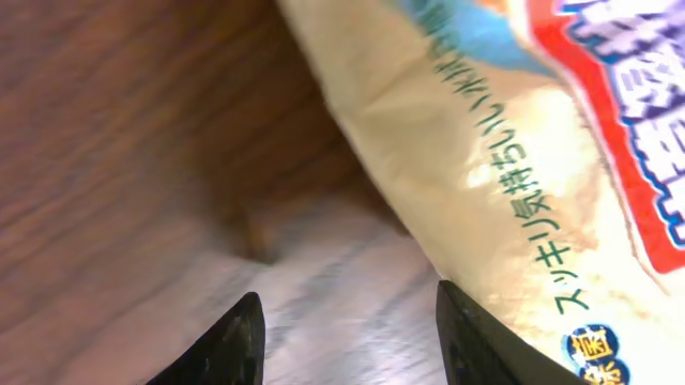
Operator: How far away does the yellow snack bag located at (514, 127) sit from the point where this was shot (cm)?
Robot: 7.8 centimetres
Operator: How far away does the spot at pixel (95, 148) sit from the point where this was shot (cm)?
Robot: 10.2 centimetres
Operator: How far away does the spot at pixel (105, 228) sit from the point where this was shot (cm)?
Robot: 10.8 centimetres
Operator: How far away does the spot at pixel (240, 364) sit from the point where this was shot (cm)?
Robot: 7.9 centimetres
